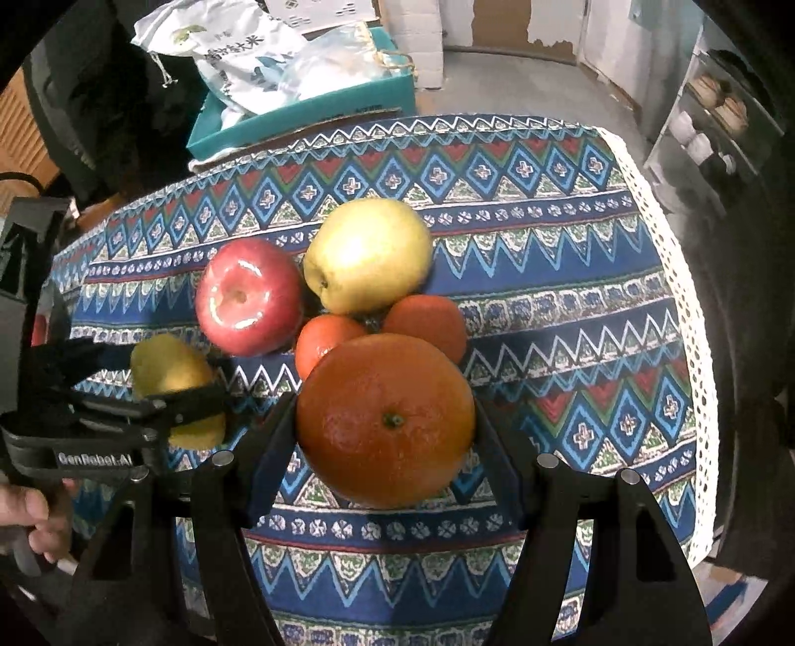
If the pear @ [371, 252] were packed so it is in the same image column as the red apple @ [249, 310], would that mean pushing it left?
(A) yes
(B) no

A

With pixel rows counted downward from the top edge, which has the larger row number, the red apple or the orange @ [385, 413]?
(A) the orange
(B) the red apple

A

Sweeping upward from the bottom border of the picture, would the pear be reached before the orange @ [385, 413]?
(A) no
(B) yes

A

